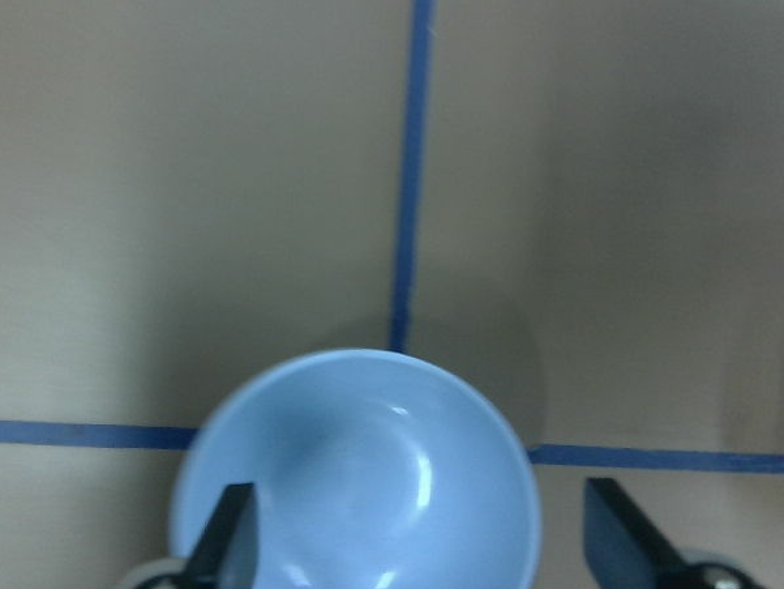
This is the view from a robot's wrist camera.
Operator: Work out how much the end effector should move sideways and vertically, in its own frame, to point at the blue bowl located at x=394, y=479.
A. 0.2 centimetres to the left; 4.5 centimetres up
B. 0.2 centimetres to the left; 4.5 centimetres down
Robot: B
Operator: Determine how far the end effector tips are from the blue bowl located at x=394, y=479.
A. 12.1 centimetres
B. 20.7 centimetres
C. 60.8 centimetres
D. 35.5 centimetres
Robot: A
